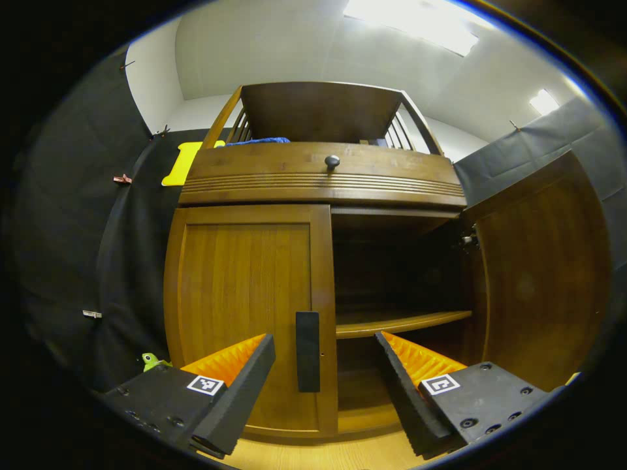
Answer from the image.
Which is closer to the camera if you compare the spot at (304, 150) and the spot at (219, 297)?

The spot at (219, 297).

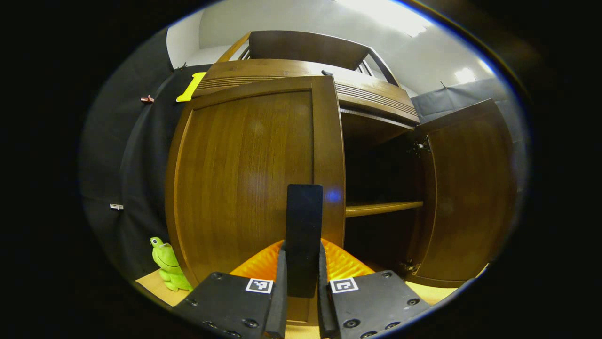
Which is closer to the camera if you compare the spot at (337, 196) and the spot at (275, 65)?

The spot at (337, 196).

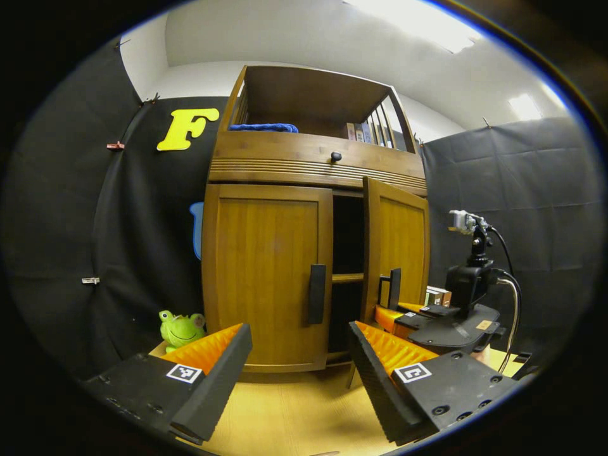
Which is closer to the camera if you compare the dark upright handle at pixel (316, 293) and the wooden shoe cabinet at pixel (315, 161)?

The dark upright handle.

